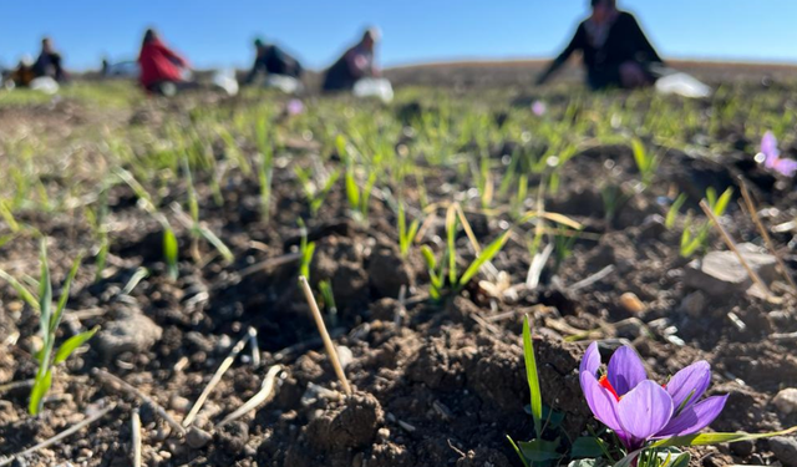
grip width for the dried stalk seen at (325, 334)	0.4 centimeters
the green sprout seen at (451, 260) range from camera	53.0 centimeters
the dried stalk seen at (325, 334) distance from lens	44.7 centimeters
